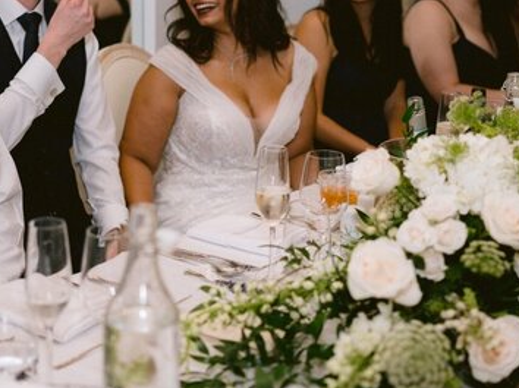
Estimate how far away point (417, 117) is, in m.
2.301
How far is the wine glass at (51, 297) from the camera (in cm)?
146.0
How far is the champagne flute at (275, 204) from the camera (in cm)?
208.2
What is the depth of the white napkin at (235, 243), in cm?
233.8
